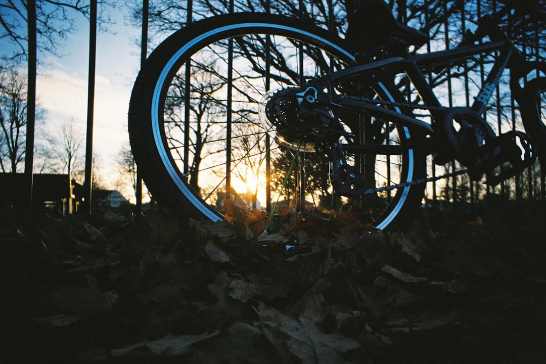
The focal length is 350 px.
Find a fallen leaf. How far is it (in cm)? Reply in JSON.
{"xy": [164, 345], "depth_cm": 37.9}
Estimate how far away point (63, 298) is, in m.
0.435
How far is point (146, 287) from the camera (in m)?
0.471
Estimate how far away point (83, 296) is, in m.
0.443
